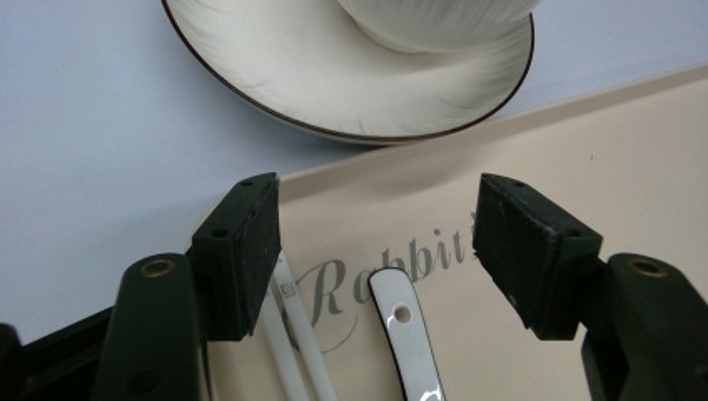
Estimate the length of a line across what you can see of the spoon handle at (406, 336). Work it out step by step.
True size ~ 1.6 cm
Edges: (390, 341), (427, 330)
Apparent size = sqrt((427 - 390)**2 + (341 - 330)**2) = 39 px
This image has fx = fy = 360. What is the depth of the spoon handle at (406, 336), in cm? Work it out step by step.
Distance from the camera = focal length * true size / apparent size = 360 * 1.6 / 39 = 14.8 cm
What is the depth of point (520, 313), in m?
0.085
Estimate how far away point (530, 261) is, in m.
0.081
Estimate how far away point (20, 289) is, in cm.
12.4
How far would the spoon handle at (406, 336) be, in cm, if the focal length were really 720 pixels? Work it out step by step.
Distance from the camera = focal length * true size / apparent size = 720 * 1.6 / 39 = 29.5 cm
